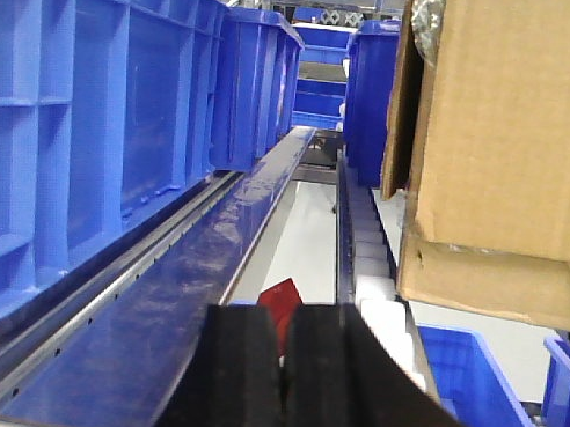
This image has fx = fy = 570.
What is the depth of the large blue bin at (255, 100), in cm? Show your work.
Actual span ~ 17.7 cm
Opposite edges: (249, 168), (265, 10)
Span in pixels = sqrt((265 - 249)**2 + (168 - 10)**2) = 159 px
Distance = focal length * actual span / span in pixels = 570 * 17.7 / 159 = 63.5 cm
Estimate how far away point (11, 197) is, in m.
0.235
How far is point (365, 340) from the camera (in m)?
0.096
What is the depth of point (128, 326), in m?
0.289
